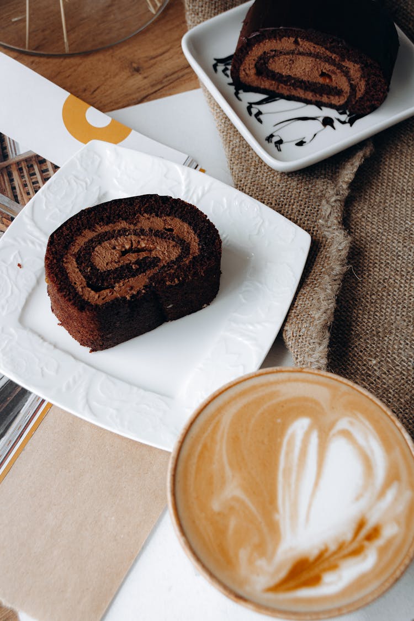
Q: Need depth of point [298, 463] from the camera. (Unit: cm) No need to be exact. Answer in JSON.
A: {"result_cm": 33}
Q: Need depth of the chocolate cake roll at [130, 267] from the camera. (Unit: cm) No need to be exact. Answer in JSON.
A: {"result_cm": 40}
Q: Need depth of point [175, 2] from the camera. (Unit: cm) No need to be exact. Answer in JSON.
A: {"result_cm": 53}
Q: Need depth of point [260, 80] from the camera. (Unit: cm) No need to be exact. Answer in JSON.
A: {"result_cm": 48}
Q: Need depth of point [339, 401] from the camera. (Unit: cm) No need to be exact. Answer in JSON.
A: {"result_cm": 34}
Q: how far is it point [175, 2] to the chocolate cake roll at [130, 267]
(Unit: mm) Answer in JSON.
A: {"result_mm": 218}
